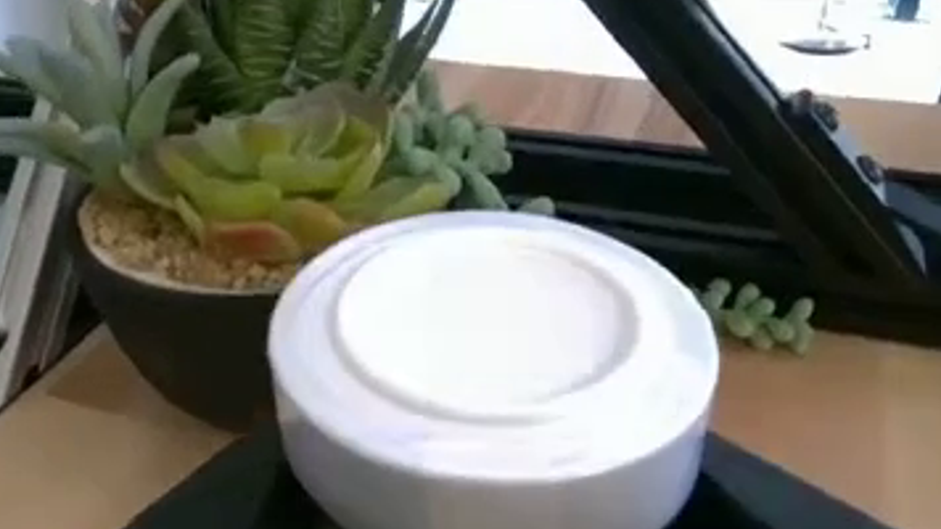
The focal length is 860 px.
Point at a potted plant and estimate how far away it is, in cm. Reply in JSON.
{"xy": [255, 128], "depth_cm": 19.0}
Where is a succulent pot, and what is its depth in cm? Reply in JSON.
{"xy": [188, 329], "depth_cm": 19.0}
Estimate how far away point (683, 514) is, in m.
0.088
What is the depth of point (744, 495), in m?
0.080
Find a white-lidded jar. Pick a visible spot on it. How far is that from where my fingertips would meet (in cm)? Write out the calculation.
Where the fingertips would meet: at (478, 449), depth ≈ 10.9 cm
White-lidded jar: at (495, 361), depth ≈ 7.8 cm
Forward = object depth - fingertip depth = 7.8 - 10.9 = -3.1 cm
Right of the fingertips ≈ -0.1 cm
Down from the fingertips ≈ -1.3 cm
Total distance = √(forward² + right² + down²) = √((-3.1)² + (-0.1)² + (-1.3)²) = 3.4 cm
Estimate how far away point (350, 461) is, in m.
0.072
